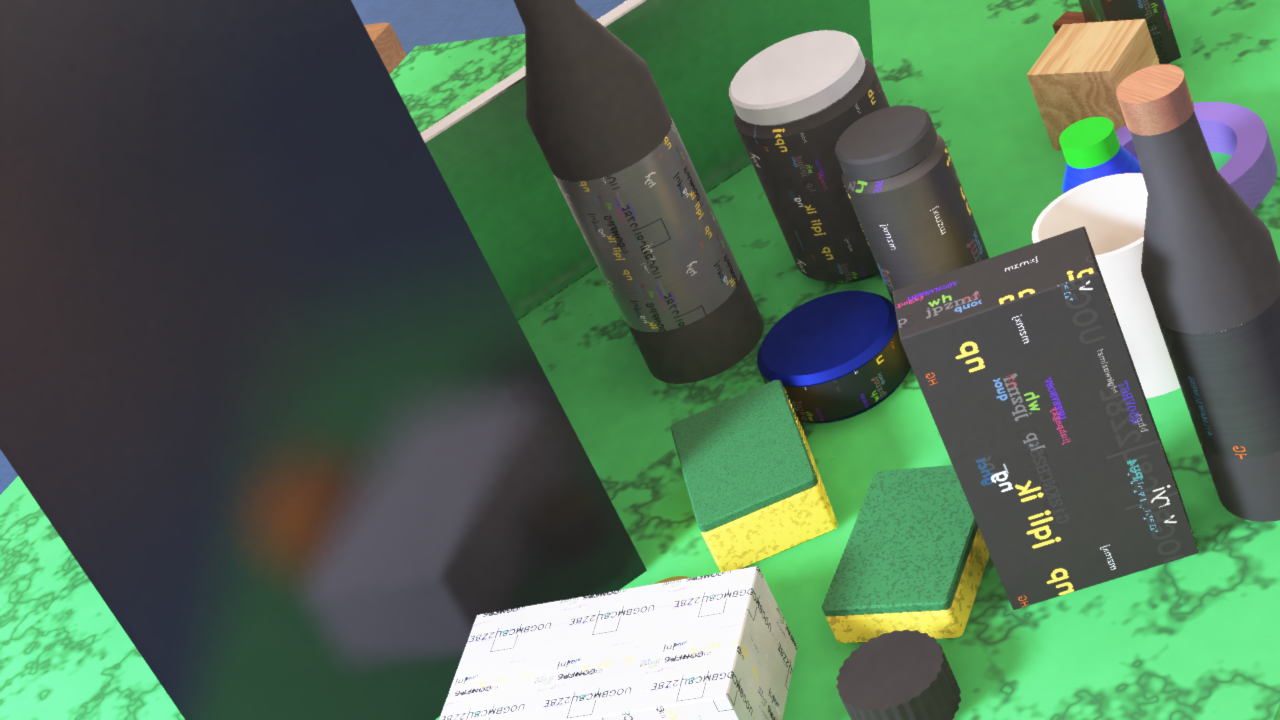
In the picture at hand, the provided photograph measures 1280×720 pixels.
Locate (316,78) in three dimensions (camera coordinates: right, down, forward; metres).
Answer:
(-0.152, -0.132, 1.129)

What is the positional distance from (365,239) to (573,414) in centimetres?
32.6

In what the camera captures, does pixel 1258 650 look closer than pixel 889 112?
Yes

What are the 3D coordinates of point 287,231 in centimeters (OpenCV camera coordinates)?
(-16.8, -6.1, 114.8)

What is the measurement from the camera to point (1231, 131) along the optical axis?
1392 mm

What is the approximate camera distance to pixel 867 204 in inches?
52.82

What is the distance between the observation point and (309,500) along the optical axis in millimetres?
1200

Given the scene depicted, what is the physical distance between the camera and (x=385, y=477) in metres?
1.216

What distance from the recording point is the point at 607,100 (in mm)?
1344

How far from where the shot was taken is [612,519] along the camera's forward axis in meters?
1.288

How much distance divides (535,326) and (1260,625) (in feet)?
1.999

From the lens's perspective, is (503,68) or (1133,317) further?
(503,68)

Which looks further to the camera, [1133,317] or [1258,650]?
[1133,317]

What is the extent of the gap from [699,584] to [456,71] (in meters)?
0.861

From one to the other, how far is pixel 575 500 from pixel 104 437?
0.260m

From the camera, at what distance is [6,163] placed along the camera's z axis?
107.5 centimetres

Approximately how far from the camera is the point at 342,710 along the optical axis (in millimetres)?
1250
